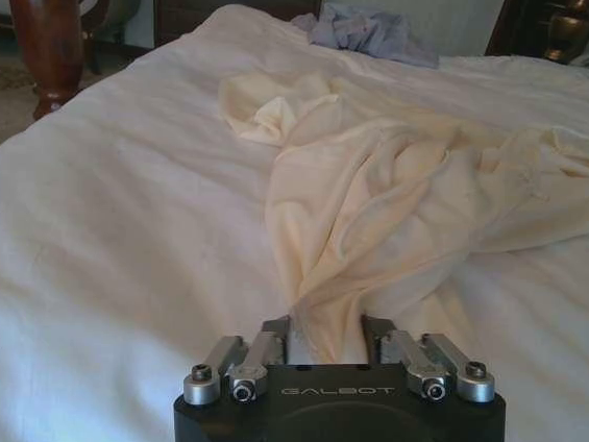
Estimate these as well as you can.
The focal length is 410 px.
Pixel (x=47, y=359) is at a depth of 0.167 meters.
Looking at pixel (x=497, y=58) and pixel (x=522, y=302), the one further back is pixel (x=497, y=58).
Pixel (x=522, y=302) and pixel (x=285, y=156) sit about 0.207 meters from each other.
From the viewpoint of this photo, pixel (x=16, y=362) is 0.164 meters away.
